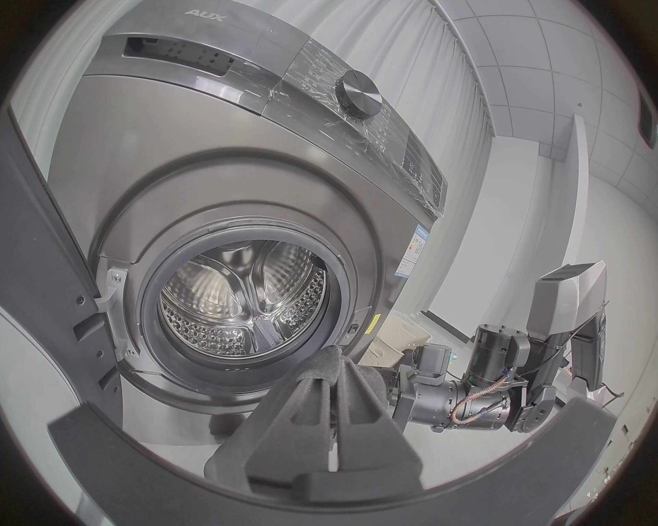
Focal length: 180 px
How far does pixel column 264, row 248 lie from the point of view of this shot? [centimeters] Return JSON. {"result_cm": 49.3}
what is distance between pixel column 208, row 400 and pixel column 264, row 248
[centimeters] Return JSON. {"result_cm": 39.3}
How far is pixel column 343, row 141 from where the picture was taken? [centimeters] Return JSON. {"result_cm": 18.0}
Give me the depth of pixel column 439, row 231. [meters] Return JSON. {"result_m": 1.551}
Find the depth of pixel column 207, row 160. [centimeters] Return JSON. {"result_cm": 13.2}
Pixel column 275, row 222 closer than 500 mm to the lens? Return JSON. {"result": true}
